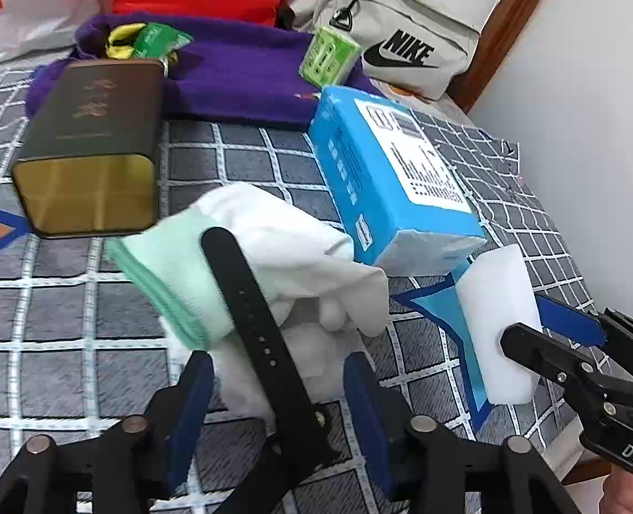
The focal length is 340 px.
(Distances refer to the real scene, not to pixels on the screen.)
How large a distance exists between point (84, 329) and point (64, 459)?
100mm

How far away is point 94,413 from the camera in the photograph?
0.116m

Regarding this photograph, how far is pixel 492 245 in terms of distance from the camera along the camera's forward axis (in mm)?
304

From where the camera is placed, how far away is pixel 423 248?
0.689 ft

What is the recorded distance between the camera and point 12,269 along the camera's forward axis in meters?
0.132

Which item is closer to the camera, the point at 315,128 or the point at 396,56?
the point at 315,128

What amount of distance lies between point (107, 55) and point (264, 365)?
1.122 ft

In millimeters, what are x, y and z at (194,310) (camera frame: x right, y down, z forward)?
(-53, 23, 139)

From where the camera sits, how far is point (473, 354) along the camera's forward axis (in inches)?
8.91

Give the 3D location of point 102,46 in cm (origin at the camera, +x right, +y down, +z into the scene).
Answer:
(-21.9, -23.3, 25.5)

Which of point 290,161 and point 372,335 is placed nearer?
point 372,335

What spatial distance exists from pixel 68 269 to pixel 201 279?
0.266 ft

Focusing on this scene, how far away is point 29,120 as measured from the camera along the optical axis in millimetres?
183

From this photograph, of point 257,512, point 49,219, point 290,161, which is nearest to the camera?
point 257,512

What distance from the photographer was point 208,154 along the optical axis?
23.9 centimetres

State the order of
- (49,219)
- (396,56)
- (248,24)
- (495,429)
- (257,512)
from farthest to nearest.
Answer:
(396,56), (248,24), (495,429), (49,219), (257,512)

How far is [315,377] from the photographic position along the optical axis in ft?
0.562

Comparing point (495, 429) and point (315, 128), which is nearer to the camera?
point (495, 429)

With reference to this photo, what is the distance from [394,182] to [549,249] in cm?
33.3

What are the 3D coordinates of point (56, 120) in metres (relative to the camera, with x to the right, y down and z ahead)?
(-0.133, -0.075, 0.128)

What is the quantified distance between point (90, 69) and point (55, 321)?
16.6cm

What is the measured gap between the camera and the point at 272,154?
0.265 metres

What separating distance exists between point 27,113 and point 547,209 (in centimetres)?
78.4
